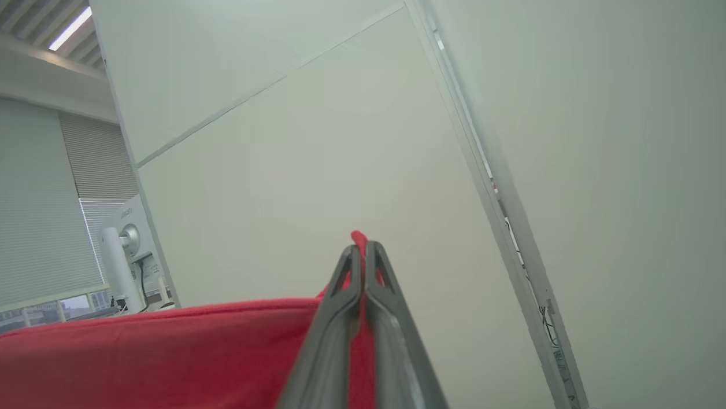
Operator: Can the camera see the white stand right now? Answer in JSON.
Robot: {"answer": true}
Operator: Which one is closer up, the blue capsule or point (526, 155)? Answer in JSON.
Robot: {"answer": null}
